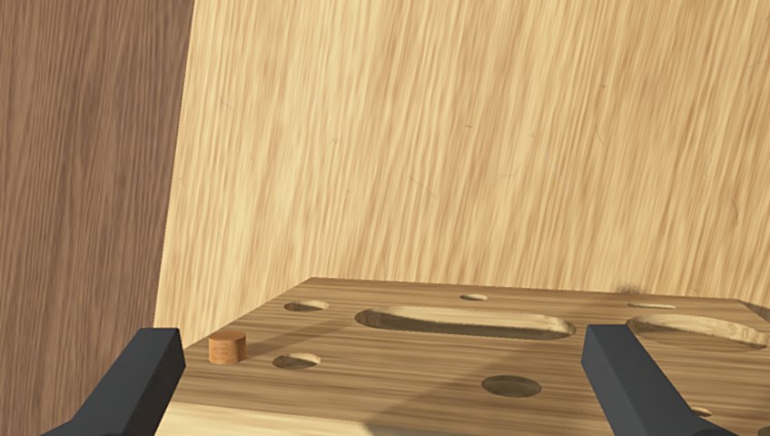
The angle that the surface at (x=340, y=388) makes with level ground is 90°.
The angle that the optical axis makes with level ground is 75°.
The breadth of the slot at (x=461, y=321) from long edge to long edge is 1.4 inches.
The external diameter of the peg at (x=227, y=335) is 0.5 inches.
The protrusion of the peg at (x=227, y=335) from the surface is 0.3 inches.
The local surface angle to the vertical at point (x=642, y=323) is 52°.
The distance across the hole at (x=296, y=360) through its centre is 0.6 inches.
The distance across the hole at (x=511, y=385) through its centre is 0.7 inches.
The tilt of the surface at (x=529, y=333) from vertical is 84°.
